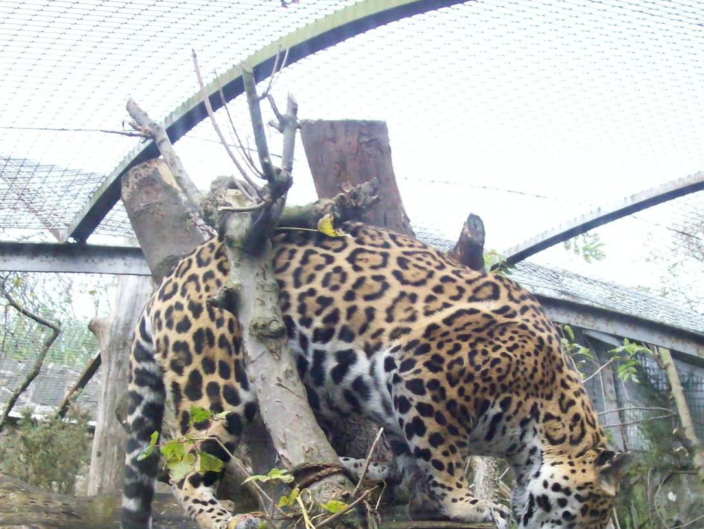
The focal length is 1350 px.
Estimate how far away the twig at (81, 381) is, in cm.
480.0
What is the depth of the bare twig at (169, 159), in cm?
310.0
